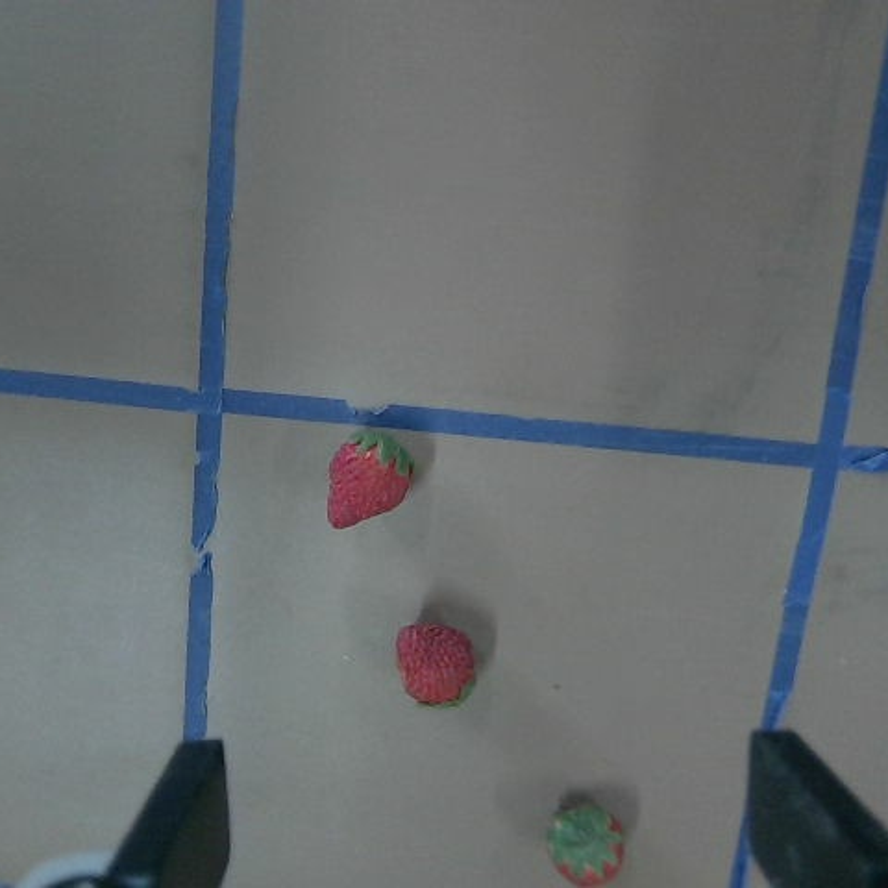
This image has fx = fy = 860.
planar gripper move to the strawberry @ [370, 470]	3 centimeters left / 3 centimeters up.
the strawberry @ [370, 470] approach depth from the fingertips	16 centimeters.
